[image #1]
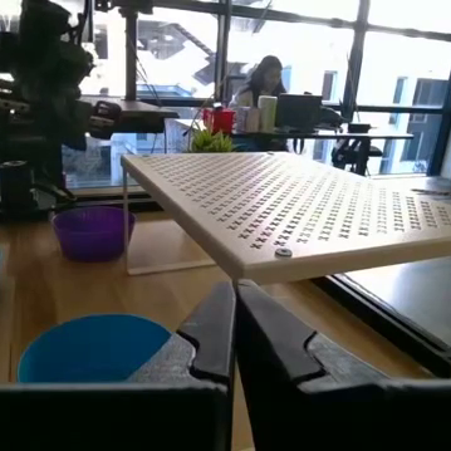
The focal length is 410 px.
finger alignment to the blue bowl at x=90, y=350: left by 10.2 cm, then down by 16.0 cm
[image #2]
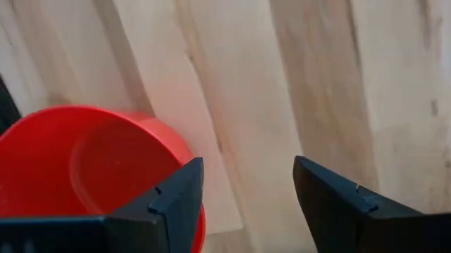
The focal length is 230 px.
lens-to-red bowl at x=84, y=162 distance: 16.8 cm
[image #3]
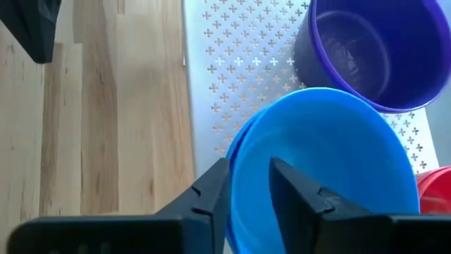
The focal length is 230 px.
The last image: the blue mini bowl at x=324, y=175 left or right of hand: right
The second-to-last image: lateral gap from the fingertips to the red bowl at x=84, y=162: left by 11.9 cm
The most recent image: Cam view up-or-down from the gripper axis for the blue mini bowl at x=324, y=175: down
